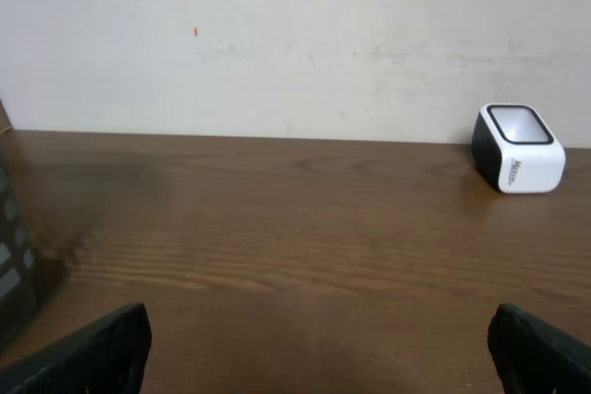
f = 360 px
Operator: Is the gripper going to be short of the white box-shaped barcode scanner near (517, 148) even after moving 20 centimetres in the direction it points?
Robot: Yes
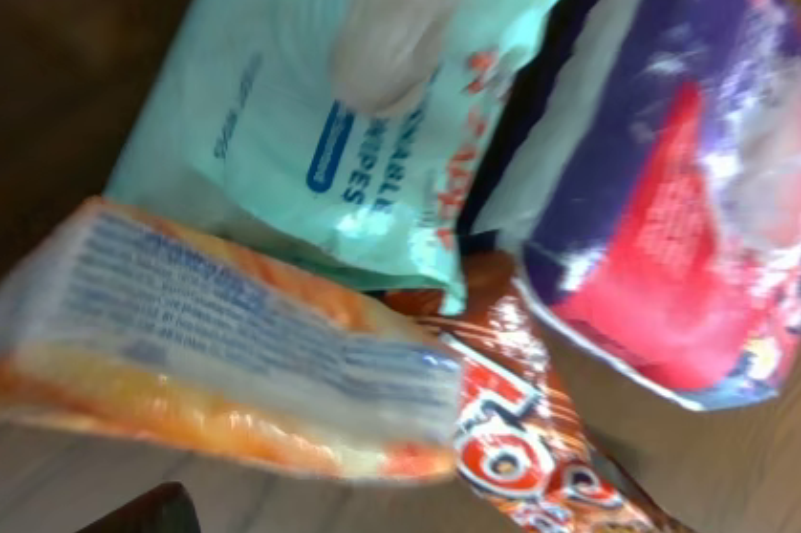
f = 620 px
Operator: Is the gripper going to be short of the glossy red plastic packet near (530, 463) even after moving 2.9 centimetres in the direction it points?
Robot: Yes
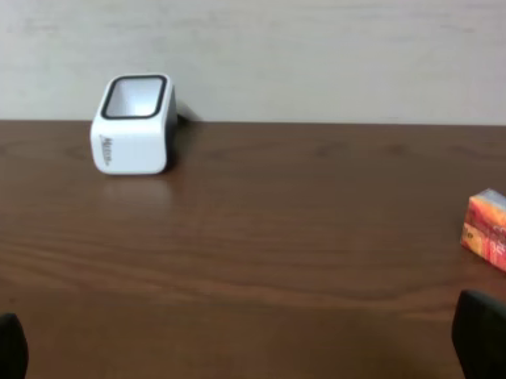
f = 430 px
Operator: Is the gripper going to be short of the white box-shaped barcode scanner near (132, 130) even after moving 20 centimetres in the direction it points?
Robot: Yes
